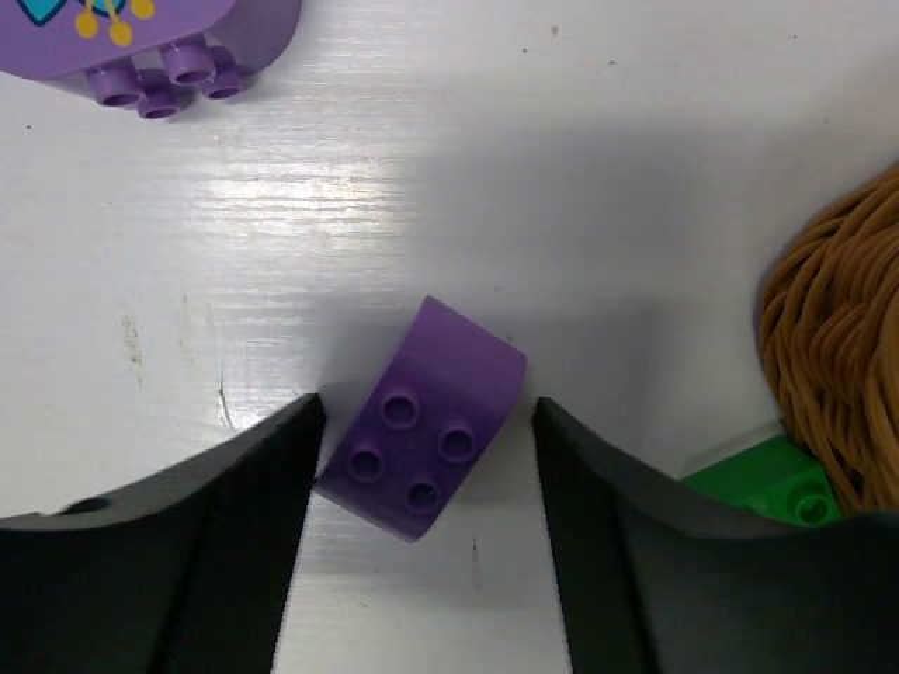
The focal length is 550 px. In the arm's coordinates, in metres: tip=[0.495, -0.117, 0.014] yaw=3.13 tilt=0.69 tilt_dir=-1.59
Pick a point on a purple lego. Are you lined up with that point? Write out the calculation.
Purple lego: pixel (441, 400)
Going straight down, the gripper lands at: (425, 405)
Error right in the image ≈ 0.005 m
Error up in the image ≈ 0.007 m
Image right, in the arm's axes = (cos(yaw), sin(yaw)) = (cos(3.13), sin(3.13)) = (-1.000, 0.012)
Image up, in the arm's axes = (-sin(yaw), cos(yaw)) = (-0.012, -1.000)
Move = error right × image right + error up × image up = 0.005 × (-1.000, 0.012) + 0.007 × (-0.012, -1.000) = (-0.005, -0.007) m
Goal = tip + move = (0.495, -0.117) + (-0.005, -0.007) = (0.490, -0.124) m
Length of the move = √((-0.005)² + (-0.007)²) = 0.009 m
Lined up (within 0.02 m)? 0.009 < 0.02, so yes
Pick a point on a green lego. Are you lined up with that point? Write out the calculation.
Green lego: pixel (773, 478)
Going straight down, the gripper lands at: (425, 405)
Error right in the image ≈ 0.089 m
Error up in the image ≈ -0.014 m
Image right, in the arm's axes = (cos(yaw), sin(yaw)) = (cos(3.13), sin(3.13)) = (-1.000, 0.012)
Image up, in the arm's axes = (-sin(yaw), cos(yaw)) = (-0.012, -1.000)
Move = error right × image right + error up × image up = 0.089 × (-1.000, 0.012) + (-0.014) × (-0.012, -1.000) = (-0.089, 0.015) m
Goal = tip + move = (0.495, -0.117) + (-0.089, 0.015) = (0.406, -0.102) m
Length of the move = √((-0.089)² + 0.015²) = 0.090 m
Lined up (within 0.02 m)? 0.090 ≥ 0.02, so no
